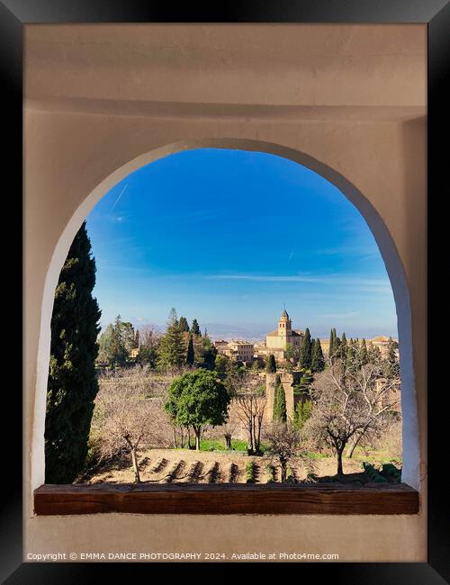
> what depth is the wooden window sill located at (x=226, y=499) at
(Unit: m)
1.462 m
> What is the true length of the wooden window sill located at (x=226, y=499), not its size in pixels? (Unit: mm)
1200 mm
